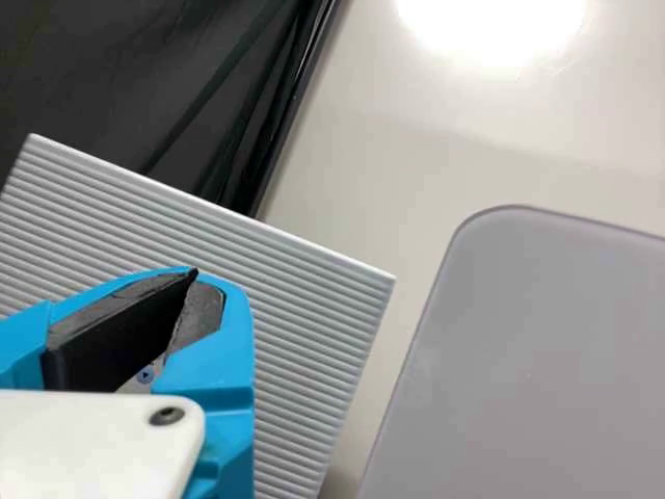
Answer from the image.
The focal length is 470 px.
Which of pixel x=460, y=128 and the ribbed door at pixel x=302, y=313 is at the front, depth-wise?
The ribbed door at pixel x=302, y=313.
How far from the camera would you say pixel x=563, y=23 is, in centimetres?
About 71.2 cm.
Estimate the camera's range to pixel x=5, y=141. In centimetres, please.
About 65.6 cm.
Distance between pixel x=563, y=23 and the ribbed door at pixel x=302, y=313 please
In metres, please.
About 0.632 m.
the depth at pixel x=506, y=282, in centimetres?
About 29.5 cm.
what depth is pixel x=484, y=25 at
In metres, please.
About 0.750 m.
